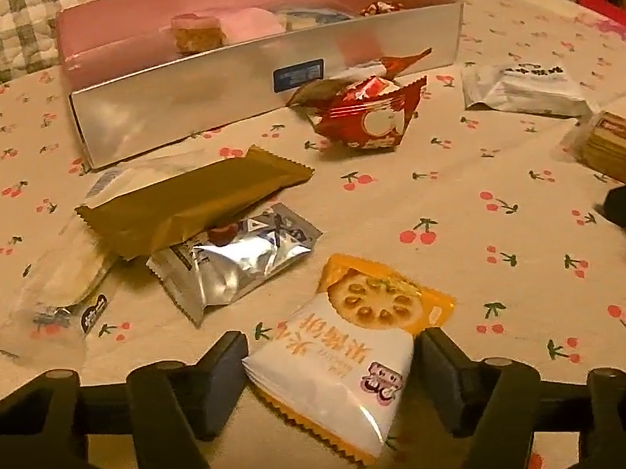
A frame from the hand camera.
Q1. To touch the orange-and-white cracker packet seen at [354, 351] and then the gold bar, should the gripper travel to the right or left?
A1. Left.

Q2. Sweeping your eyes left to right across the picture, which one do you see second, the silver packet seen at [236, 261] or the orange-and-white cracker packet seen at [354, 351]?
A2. The orange-and-white cracker packet.

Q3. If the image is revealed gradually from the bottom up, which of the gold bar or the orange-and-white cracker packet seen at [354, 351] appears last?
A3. The gold bar.

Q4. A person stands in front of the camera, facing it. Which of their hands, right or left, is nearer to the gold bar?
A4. Right.

